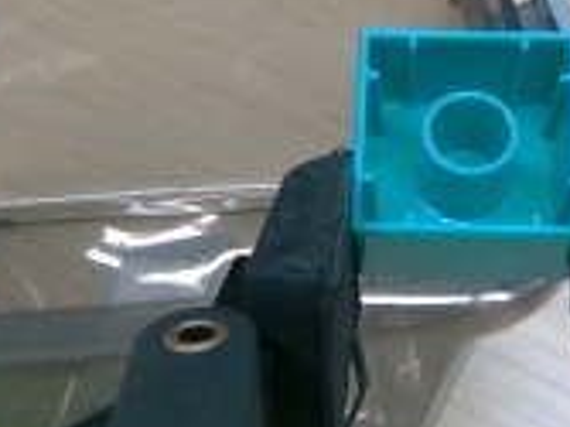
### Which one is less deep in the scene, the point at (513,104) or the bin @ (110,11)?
The point at (513,104)

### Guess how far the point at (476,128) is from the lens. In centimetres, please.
Around 9.6 centimetres

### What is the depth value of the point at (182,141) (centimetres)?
Around 31.5 centimetres

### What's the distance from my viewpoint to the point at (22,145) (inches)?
Around 12.5 inches

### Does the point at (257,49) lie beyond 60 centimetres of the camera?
Nope

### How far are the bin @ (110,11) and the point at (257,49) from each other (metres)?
Around 0.053 metres

